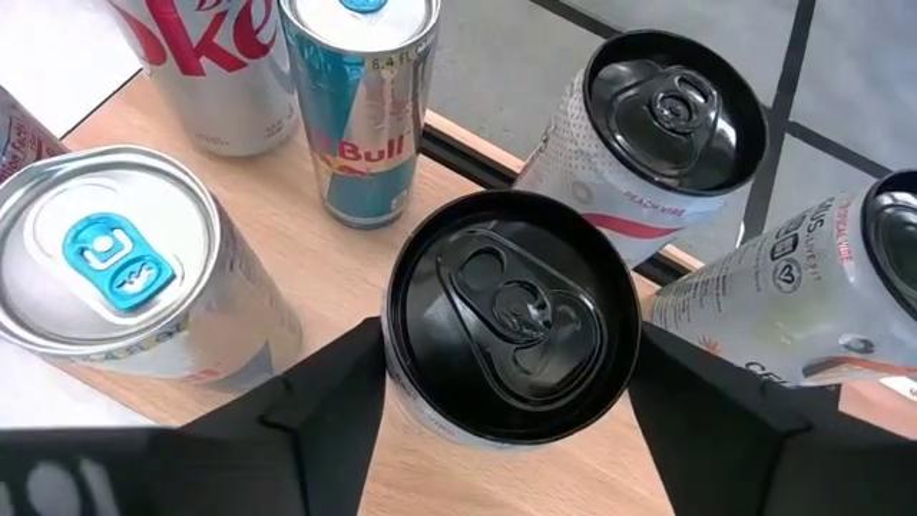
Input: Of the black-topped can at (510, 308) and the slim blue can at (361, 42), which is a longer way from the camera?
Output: The slim blue can.
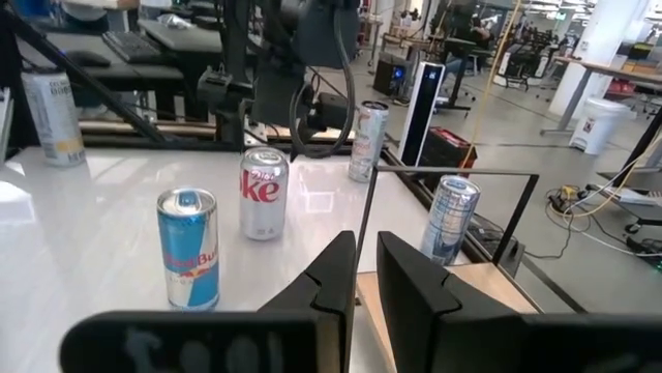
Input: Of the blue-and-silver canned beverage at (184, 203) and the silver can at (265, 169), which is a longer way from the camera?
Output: The silver can.
